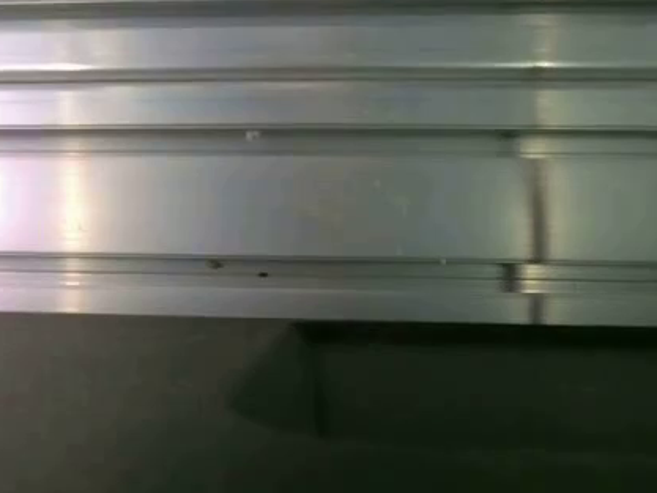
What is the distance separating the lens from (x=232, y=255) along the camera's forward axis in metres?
0.21

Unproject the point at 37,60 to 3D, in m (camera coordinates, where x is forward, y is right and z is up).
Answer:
(0.193, -0.093, 0.059)

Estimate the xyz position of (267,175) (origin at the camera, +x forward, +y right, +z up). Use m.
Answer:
(0.206, -0.020, 0.023)

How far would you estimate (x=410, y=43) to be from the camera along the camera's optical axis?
19.6 centimetres

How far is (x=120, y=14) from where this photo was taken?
0.19 meters

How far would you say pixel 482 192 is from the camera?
0.21 metres

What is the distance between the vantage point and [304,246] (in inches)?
8.21

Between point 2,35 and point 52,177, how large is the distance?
47 mm

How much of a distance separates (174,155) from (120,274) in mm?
45

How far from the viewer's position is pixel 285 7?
0.19 metres

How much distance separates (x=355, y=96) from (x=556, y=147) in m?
0.07

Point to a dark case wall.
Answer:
[268, 457]

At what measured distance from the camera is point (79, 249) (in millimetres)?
206

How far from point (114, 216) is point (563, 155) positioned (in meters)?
0.15

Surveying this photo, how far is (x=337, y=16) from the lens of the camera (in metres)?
0.20
